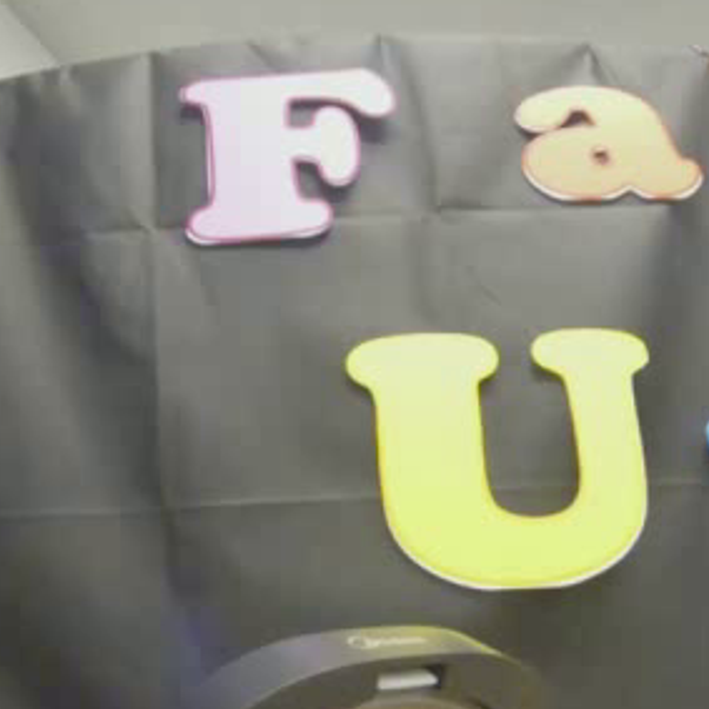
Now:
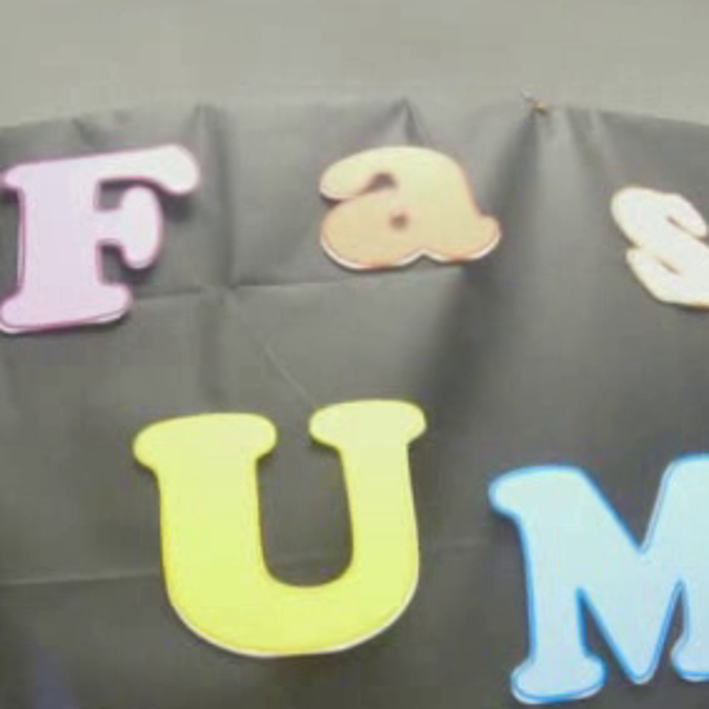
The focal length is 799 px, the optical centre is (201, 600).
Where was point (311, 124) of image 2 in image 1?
[497, 60]
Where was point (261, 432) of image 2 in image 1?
[483, 354]
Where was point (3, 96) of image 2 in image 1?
[127, 42]
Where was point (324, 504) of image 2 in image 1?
[548, 432]
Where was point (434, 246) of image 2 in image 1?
[638, 183]
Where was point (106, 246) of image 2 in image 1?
[301, 163]
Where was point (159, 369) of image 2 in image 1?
[366, 287]
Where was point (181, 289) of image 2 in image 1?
[383, 209]
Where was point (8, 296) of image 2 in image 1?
[199, 208]
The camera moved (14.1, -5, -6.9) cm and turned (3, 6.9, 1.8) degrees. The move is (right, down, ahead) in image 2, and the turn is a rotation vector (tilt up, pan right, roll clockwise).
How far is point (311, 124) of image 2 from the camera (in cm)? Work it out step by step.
Same point in image 1: (497, 60)
Lens distortion: too large to triangulate
Depth ~ 108.0 cm
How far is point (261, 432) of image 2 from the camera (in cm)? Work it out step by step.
Same point in image 1: (483, 354)
Lens distortion: too large to triangulate
Depth ~ 97.7 cm
